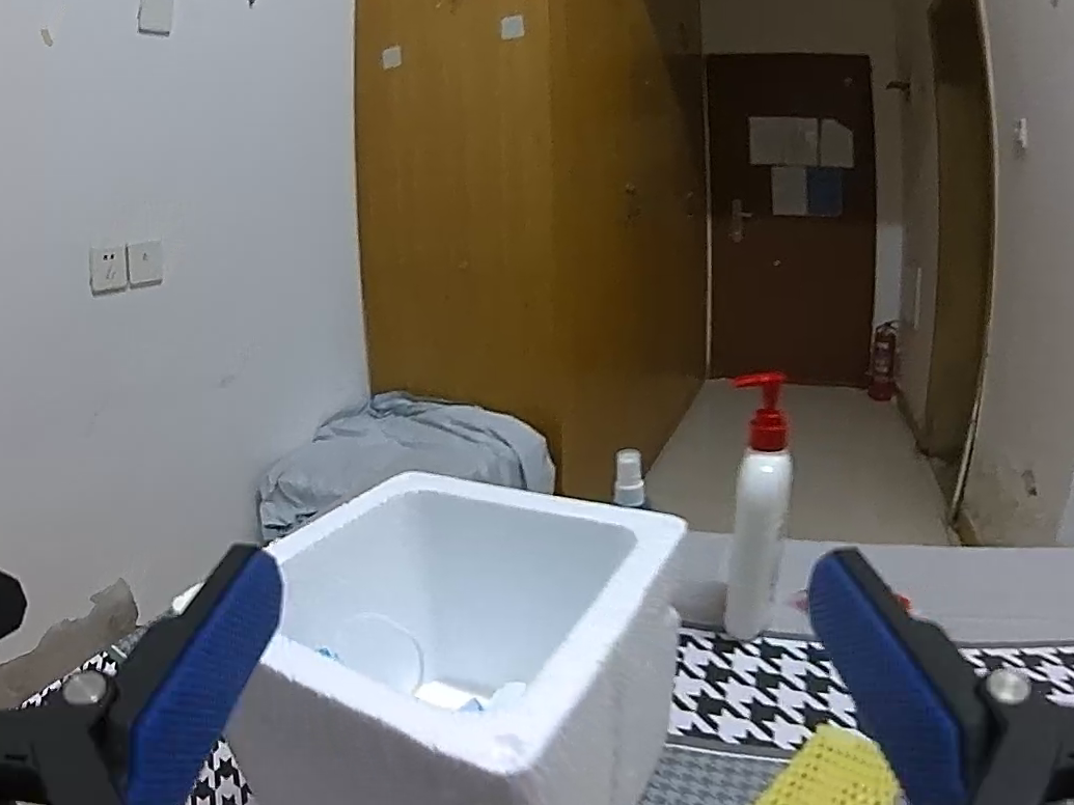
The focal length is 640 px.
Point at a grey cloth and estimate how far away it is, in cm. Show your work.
Position in the image: (401, 432)
Opposite edges: (263, 477), (537, 431)
Size in pixels = √((537 − 263)² + (477 − 431)²) = 278 px
Physical size ≈ 67.9 cm
Depth = focal length × physical size / size in pixels = 640 × 67.9 / 278 = 156.3 cm
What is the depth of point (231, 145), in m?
1.249
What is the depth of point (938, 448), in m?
2.442
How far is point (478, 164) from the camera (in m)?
1.522
